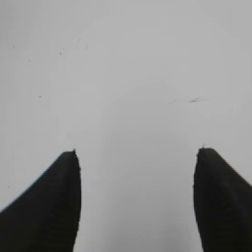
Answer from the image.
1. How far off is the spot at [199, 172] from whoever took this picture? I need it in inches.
Around 4.5 inches.
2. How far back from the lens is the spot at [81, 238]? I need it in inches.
Around 12.7 inches.
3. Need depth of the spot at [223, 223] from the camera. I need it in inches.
Around 3.6 inches.
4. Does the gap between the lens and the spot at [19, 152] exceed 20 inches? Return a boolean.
False
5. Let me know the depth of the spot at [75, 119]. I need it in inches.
Around 15.0 inches.
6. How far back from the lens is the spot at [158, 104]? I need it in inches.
Around 15.5 inches.
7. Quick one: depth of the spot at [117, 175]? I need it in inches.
Around 13.9 inches.
